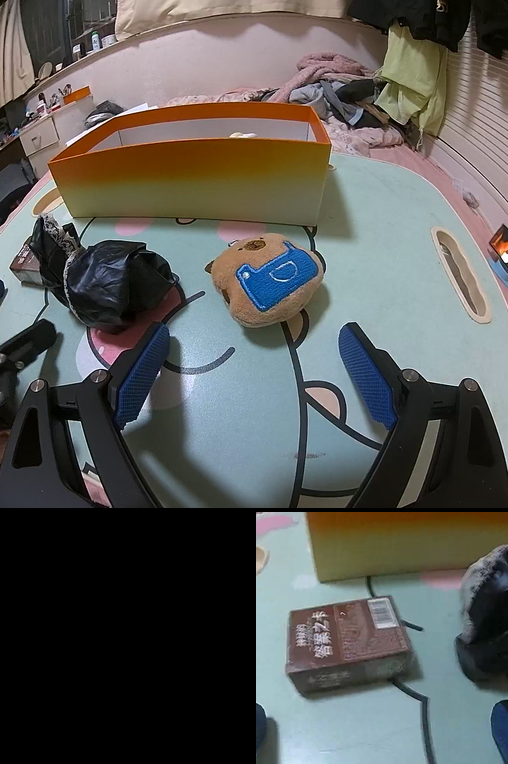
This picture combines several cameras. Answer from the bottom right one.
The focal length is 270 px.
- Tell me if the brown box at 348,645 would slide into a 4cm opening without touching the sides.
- no
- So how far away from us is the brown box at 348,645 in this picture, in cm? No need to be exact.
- In this image, the depth of the brown box at 348,645 is roughly 12cm.
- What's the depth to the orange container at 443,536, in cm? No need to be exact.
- The camera sees the orange container at 443,536 at a depth of 17cm.
